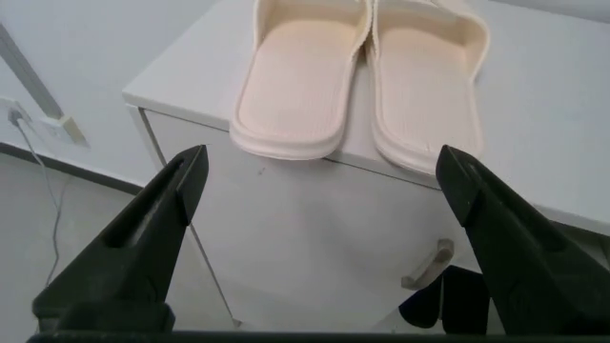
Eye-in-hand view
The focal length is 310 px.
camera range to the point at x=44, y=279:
780 mm
